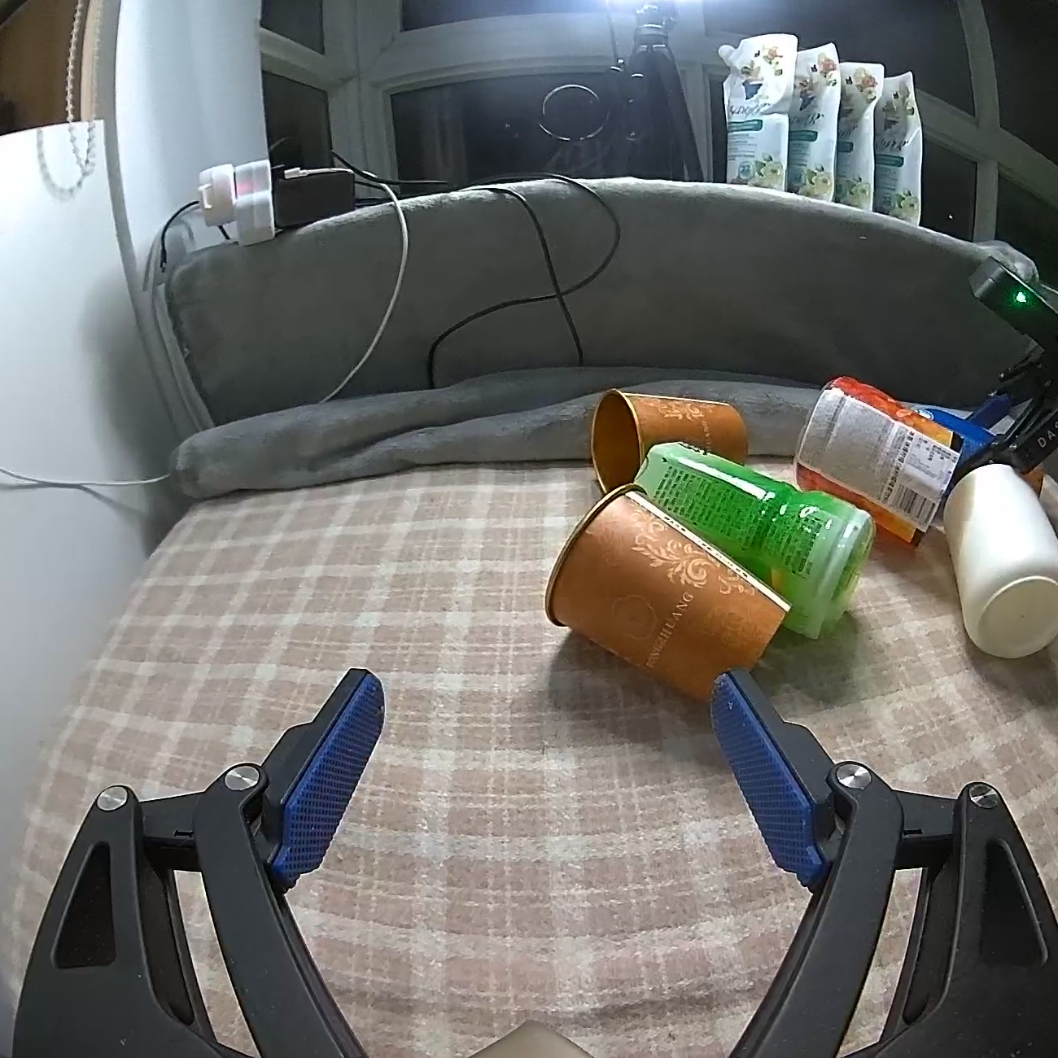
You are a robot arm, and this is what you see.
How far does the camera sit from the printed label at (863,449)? 23.4 centimetres
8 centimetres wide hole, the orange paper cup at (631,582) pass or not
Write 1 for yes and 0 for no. 1
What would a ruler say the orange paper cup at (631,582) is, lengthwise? 7.8 centimetres
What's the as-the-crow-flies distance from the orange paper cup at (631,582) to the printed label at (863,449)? 16.7 centimetres
